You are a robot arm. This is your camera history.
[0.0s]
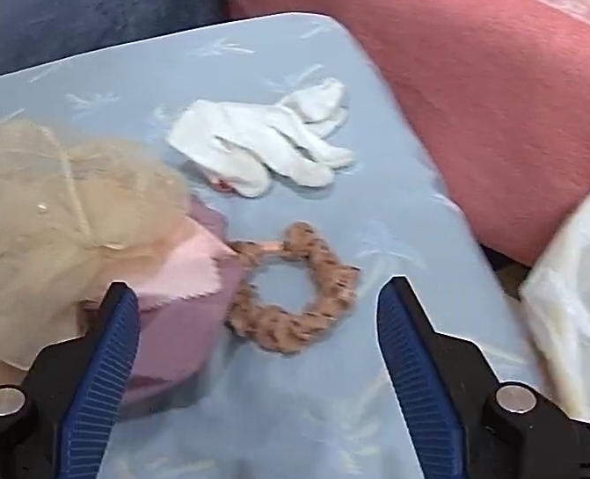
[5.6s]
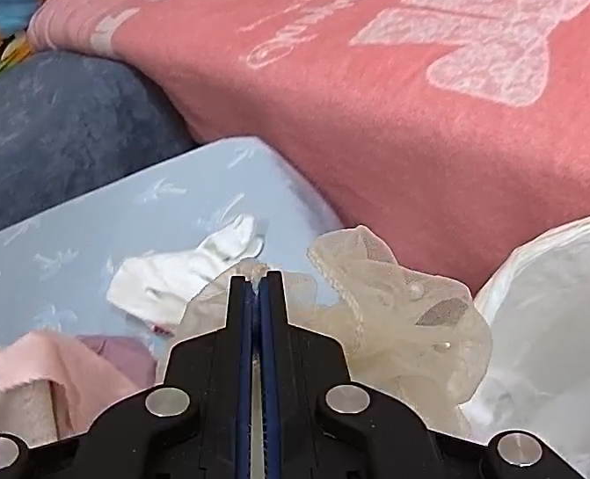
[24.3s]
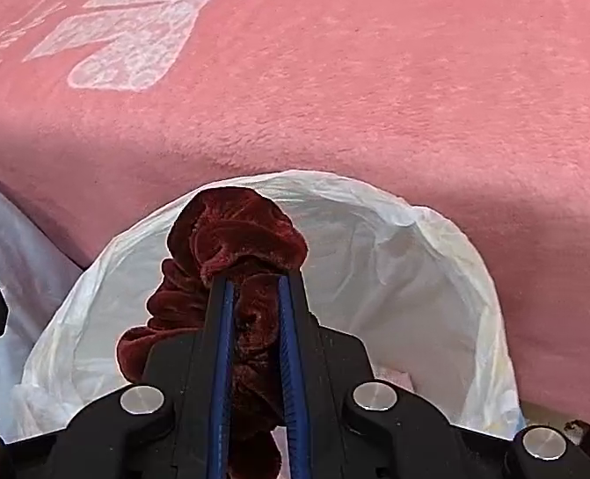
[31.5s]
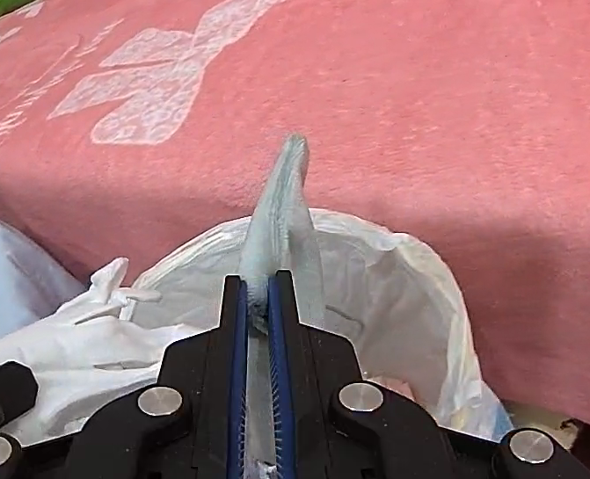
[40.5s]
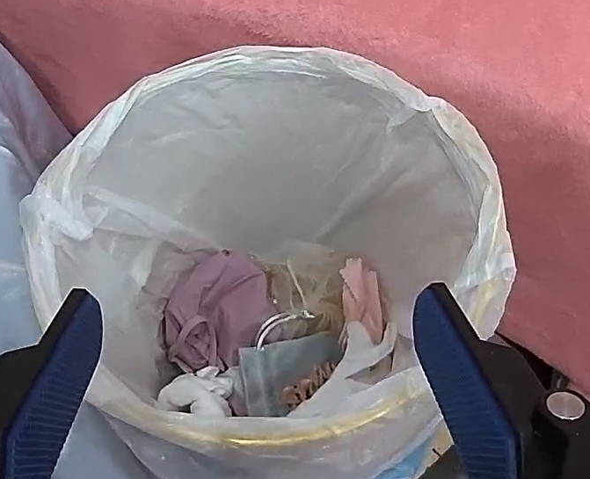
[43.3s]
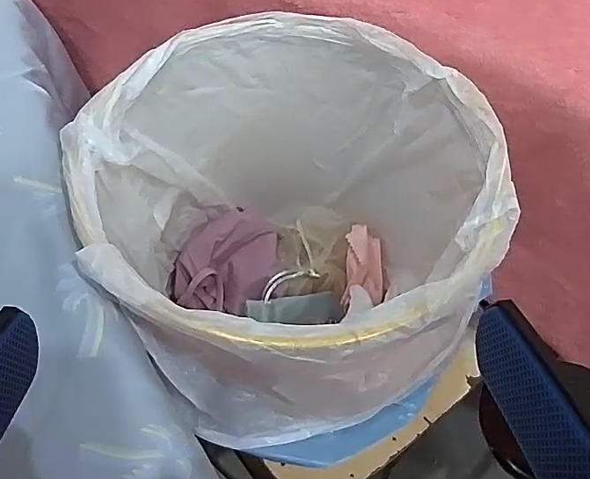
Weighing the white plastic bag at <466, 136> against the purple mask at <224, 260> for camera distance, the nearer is the white plastic bag.
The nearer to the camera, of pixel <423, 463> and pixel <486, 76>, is pixel <486, 76>.
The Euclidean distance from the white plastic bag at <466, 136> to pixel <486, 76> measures 5 centimeters.
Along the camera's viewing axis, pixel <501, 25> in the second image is 48 centimeters out.
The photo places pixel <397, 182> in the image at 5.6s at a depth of 48 centimeters.
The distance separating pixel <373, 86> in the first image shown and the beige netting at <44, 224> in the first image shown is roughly 27 centimeters.
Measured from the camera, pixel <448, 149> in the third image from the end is 33 centimeters away.
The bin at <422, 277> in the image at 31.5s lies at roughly 31 centimeters from the camera.
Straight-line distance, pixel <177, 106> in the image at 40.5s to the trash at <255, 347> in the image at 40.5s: 19 centimeters.
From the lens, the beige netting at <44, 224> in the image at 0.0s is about 21 centimeters away.
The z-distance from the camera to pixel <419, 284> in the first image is 28 centimeters.
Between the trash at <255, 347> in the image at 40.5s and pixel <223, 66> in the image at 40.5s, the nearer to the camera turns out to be pixel <223, 66> in the image at 40.5s.
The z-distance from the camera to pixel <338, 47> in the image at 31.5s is 46 centimeters.
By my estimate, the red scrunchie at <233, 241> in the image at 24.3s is 13 centimeters from the camera.
